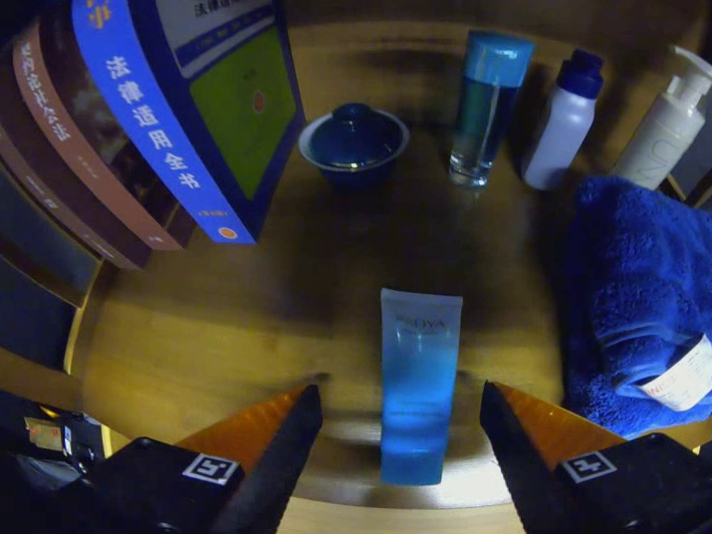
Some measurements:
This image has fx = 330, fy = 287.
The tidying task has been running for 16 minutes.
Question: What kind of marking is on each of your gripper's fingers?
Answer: A black-and-white square marker

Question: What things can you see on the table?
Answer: Books, a lidded bowl, bottles, a tube and a towel

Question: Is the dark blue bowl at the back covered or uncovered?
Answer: Covered with a lid

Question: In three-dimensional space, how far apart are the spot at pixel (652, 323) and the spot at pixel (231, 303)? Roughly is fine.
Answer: about 235 millimetres

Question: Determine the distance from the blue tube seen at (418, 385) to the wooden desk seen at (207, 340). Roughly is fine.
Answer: about 137 millimetres

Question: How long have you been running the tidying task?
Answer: I have been running the tidying task for 16 minutes.

